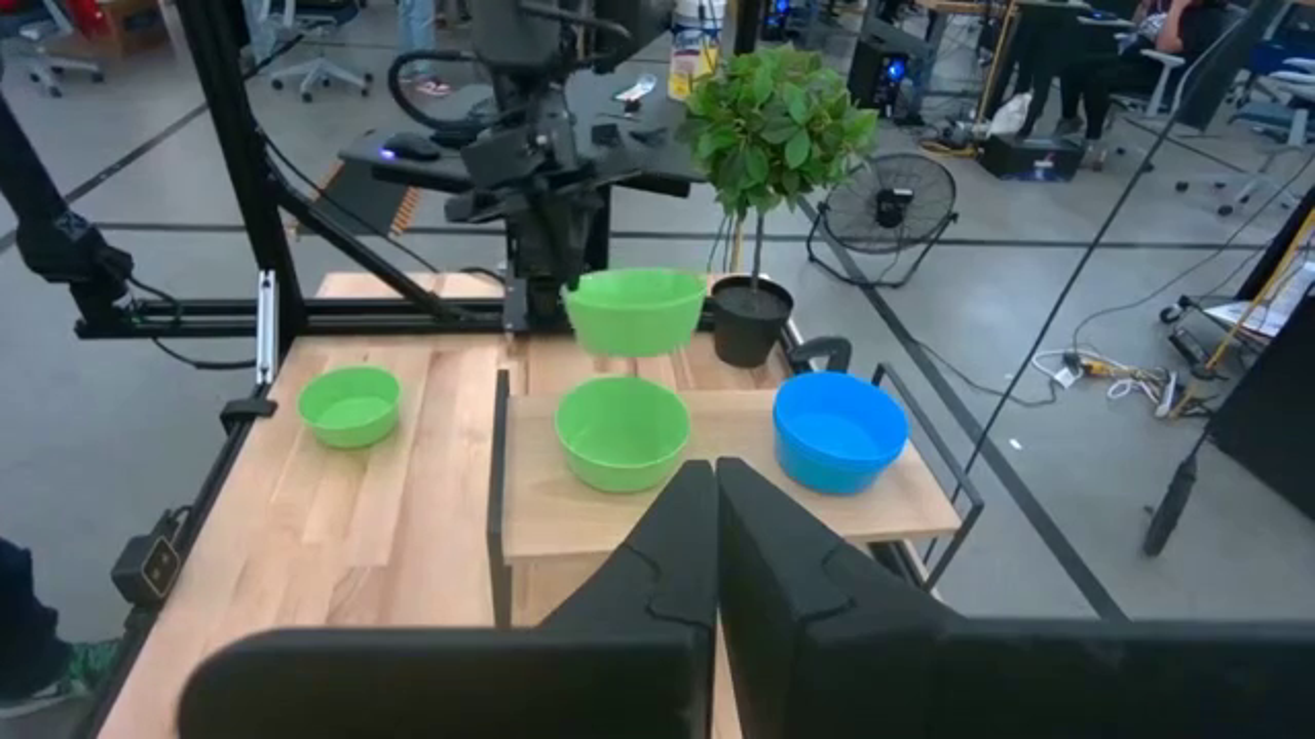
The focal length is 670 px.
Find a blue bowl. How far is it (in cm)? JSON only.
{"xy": [843, 423], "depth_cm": 62.8}
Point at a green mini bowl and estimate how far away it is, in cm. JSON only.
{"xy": [623, 325], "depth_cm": 53.4}
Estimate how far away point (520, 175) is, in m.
0.493
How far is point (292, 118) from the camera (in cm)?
385.3
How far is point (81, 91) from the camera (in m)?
3.940
